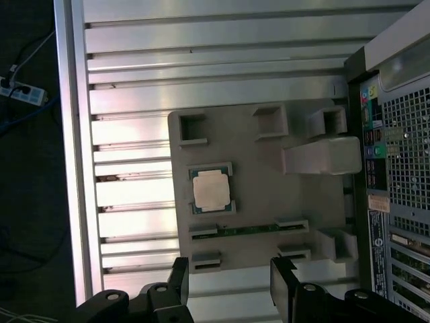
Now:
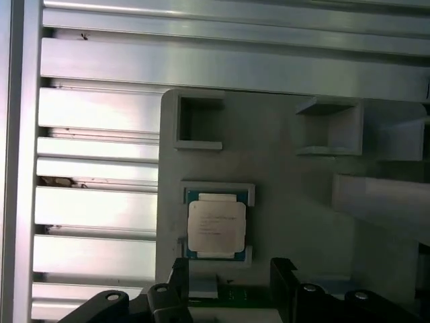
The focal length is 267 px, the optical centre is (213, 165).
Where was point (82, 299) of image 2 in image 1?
[134, 250]
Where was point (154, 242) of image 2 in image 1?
[174, 208]
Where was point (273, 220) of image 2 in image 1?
[246, 184]
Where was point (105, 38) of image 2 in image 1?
[127, 85]
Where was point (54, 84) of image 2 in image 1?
[98, 117]
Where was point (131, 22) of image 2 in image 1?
[142, 73]
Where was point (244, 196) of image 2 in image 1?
[226, 170]
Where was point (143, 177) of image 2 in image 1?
[162, 168]
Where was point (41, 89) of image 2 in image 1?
[92, 122]
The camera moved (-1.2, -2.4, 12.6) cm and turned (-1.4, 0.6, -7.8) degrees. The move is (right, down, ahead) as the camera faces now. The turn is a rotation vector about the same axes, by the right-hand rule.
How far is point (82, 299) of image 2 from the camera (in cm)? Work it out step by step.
Same point in image 1: (134, 250)
Lens distortion: small
Corrected for the turn = (134, 250) rotated by (1.4, -0.6, 7.8) degrees = (121, 232)
Shift in y = 232 - 299 = -67 px
Pixels from centre = 232 - 165 = 67 px
Depth = (focal length * move down - pixels from centre * move ahead) / shift = (267 * (-2.4) - 67 * 12.6) / (-67) = (-640.8 - 844.2) / (-67) = -1485 / (-67) = 22.2 cm
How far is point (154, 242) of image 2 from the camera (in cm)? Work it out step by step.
Same point in image 1: (174, 208)
Lens distortion: small
Corrected for the turn = (174, 208) rotated by (1.4, -0.6, 7.8) degrees = (166, 196)
Shift in y = 196 - 242 = -46 px
Pixels from centre = 196 - 165 = 31 px
Depth = (focal length * move down - pixels from centre * move ahead) / shift = (267 * (-2.4) - 31 * 12.6) / (-46) = (-640.8 - 390.6) / (-46) = -1031.4 / (-46) = 22.4 cm
